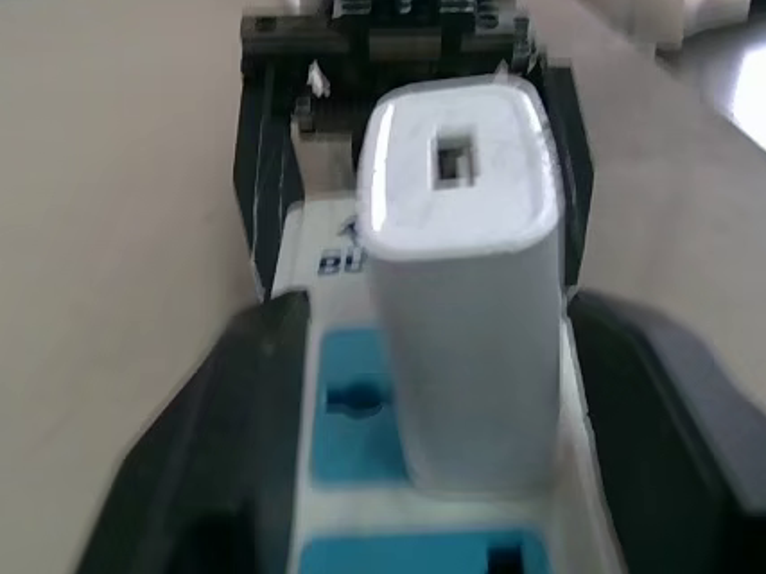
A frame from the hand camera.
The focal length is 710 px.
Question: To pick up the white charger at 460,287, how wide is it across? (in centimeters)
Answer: approximately 2.4 cm

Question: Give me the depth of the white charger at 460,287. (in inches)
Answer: approximately 3.3 in

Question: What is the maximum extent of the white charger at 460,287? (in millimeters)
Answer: approximately 64 mm

